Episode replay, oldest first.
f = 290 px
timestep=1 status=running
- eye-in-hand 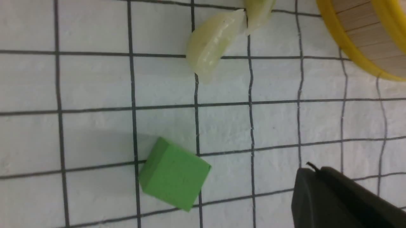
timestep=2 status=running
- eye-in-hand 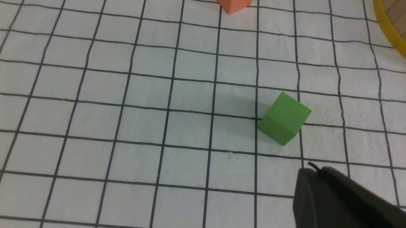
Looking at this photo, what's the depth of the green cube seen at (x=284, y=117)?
about 27.5 cm
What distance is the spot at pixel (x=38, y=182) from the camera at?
about 26.5 cm
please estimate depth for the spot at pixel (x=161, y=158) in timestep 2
about 28.5 cm
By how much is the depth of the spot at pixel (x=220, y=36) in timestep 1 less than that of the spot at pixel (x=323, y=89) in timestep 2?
11.9 cm
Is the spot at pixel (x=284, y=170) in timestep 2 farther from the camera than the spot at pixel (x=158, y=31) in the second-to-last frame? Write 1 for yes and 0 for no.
1
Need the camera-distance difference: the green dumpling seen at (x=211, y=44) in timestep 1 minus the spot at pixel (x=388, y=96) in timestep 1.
about -8.6 cm
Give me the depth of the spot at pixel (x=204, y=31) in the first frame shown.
about 21.6 cm
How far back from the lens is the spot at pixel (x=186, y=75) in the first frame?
about 22.9 cm
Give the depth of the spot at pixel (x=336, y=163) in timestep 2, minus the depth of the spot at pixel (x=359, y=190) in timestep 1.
20.2 cm
